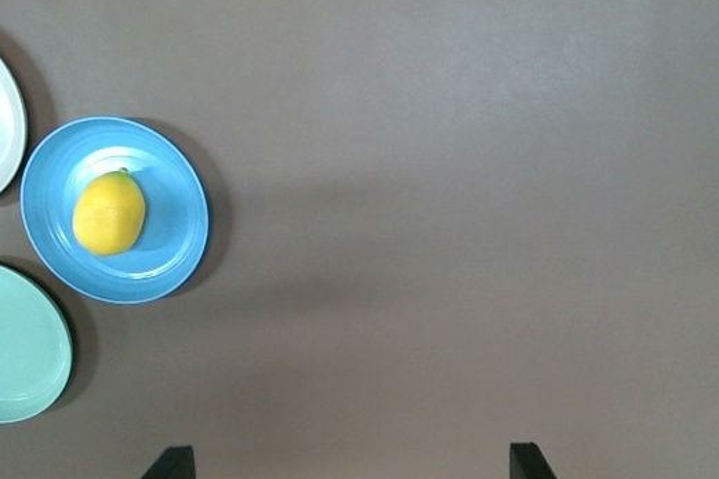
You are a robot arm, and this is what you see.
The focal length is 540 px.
If a gripper is opened to exactly fit the lemon and then used on the blue plate at pixel 87,148, would the opening be too narrow or too wide?
Too narrow.
In a smallest-to-largest lineup, would putting the blue plate at pixel 87,148 before the lemon be a mistake?
Yes.
Which side of the blue plate at pixel 87,148 do I nudge, right or left, so it ends up farther from the middle of the image?
Right.
